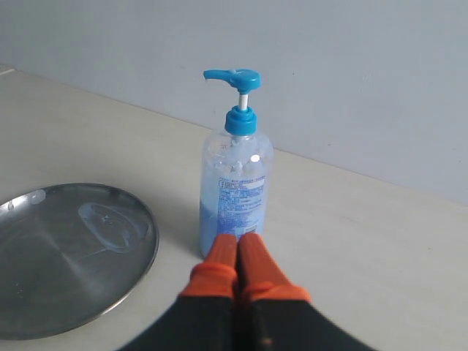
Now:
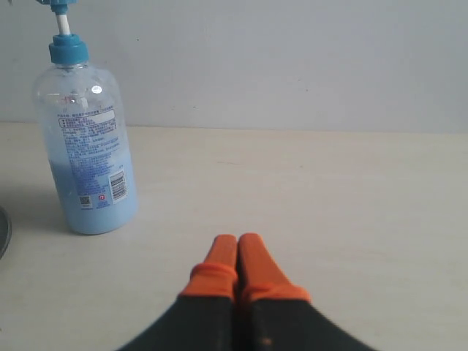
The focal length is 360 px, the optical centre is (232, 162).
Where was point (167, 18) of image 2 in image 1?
[327, 60]
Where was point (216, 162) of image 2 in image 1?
[339, 215]
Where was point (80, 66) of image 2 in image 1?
[247, 137]
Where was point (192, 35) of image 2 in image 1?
[348, 80]
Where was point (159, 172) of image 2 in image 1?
[282, 210]
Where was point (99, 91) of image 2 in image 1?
[257, 159]
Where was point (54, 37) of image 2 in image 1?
[233, 109]
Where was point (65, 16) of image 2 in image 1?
[246, 95]
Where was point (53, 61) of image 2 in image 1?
[226, 128]
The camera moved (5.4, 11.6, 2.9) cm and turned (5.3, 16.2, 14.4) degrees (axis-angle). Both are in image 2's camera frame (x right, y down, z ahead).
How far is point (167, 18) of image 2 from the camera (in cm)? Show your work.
Same point in image 1: (327, 60)
Lens distortion: small
With the camera's turn undone = (327, 60) rotated by (-5.3, -16.2, -14.4) degrees = (200, 90)
Parallax in y = 90 - 18 = 72 px
Pixels from centre = 90 - 162 = -72 px
Depth = (focal length · move down - pixels from centre · move ahead) / parallax = (360 · 11.6 - (-72) · 2.9) / 72 = (4176 - (-208.8)) / 72 = 4384.8 / 72 = 60.9 cm
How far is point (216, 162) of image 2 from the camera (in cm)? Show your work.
Same point in image 1: (339, 215)
Lens distortion: small
With the camera's turn undone = (339, 215) rotated by (-5.3, -16.2, -14.4) degrees = (249, 231)
Parallax in y = 231 - 162 = 69 px
Pixels from centre = 231 - 162 = 69 px
Depth = (focal length · move down - pixels from centre · move ahead) / parallax = (360 · 11.6 - 69 · 2.9) / 69 = (4176 - 200.1) / 69 = 3975.9 / 69 = 57.6 cm
